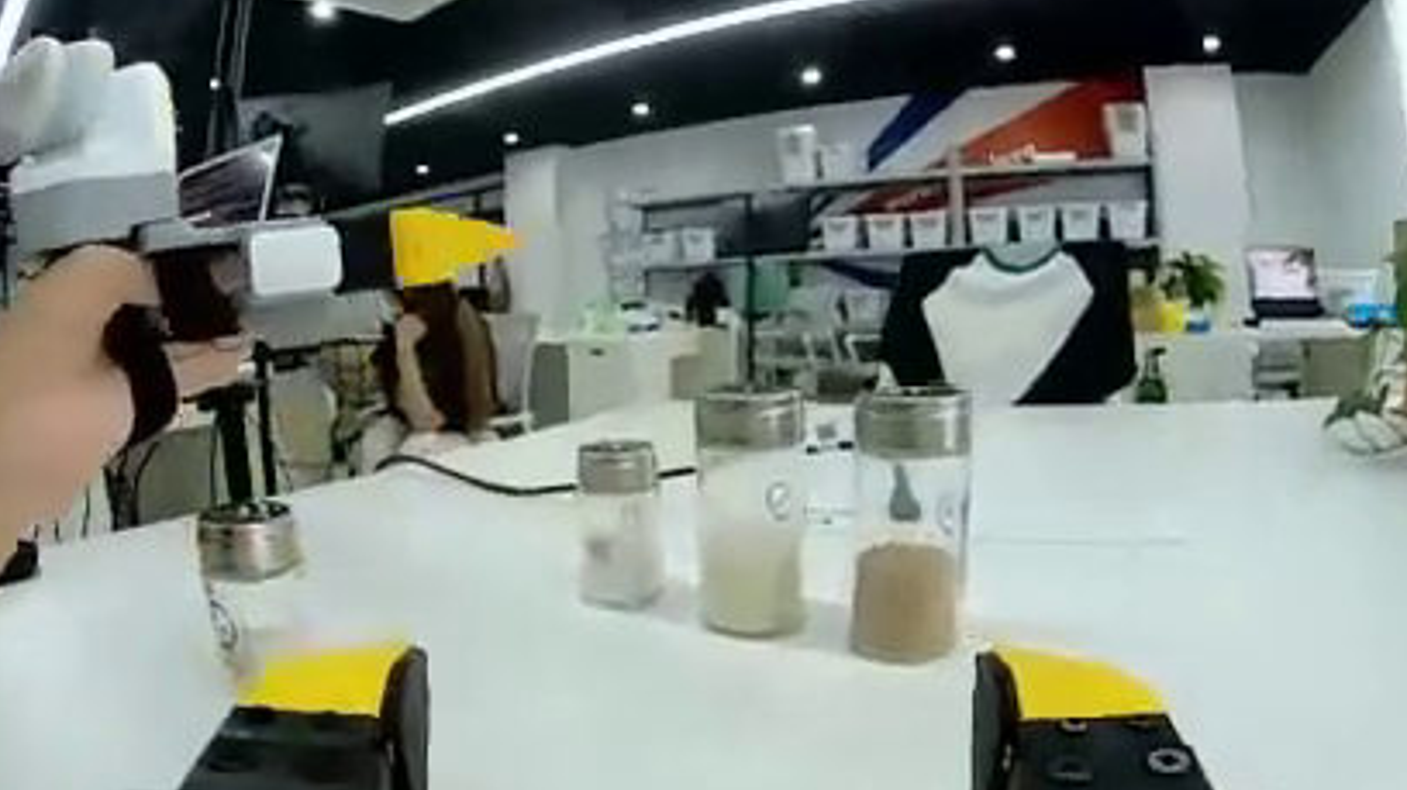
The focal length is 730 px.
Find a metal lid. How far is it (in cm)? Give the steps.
Location: (756, 419)
Edge pixels: (694, 417), (801, 417)
Apparent size = 801 - 694 = 107 px
True size ~ 5.1 cm
Depth = focal length * true size / apparent size = 730 * 5.1 / 107 = 34.8 cm
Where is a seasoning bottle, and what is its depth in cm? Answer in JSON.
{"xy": [619, 470], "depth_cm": 38.2}
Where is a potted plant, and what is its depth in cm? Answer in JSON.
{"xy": [1194, 277], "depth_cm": 258.5}
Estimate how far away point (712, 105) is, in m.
5.844
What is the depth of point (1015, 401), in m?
1.063
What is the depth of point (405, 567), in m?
0.444
